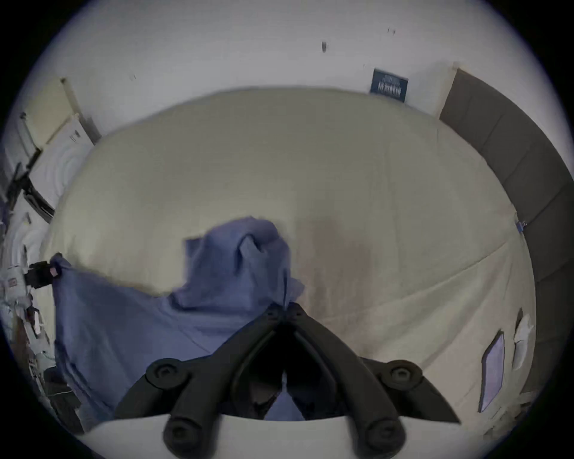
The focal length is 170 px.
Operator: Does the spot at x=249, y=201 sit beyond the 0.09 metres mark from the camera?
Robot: yep
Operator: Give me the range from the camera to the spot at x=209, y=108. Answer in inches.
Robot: 16.9 inches
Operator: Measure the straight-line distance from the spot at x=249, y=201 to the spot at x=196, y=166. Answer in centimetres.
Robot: 14.2 centimetres
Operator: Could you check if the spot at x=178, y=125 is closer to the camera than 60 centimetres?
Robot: yep
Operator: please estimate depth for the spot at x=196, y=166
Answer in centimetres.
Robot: 26.1 centimetres
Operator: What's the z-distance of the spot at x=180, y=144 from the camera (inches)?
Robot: 12.3 inches
